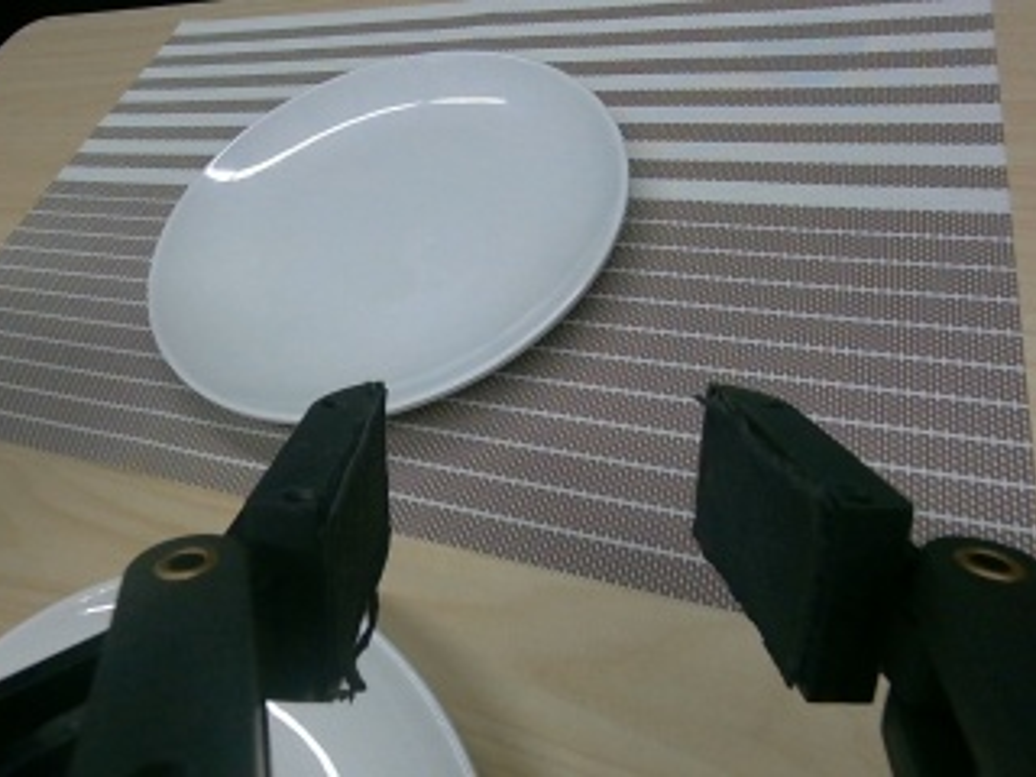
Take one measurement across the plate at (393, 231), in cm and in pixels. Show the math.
True span ≈ 19.6 cm
Edge pixels: (164, 349), (613, 124)
Apparent span = √((613 − 164)² + (349 − 124)²) = 502 px
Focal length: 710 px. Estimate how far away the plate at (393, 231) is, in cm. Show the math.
Distance from the camera = focal length × true span ÷ apparent span = 710 × 19.6 ÷ 502 = 27.7 cm
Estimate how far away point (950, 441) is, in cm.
19.7
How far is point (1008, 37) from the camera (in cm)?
27.7
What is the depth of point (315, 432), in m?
0.087
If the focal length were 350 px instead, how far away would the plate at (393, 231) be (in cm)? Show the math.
Distance from the camera = focal length × true span ÷ apparent span = 350 × 19.6 ÷ 502 = 13.7 cm
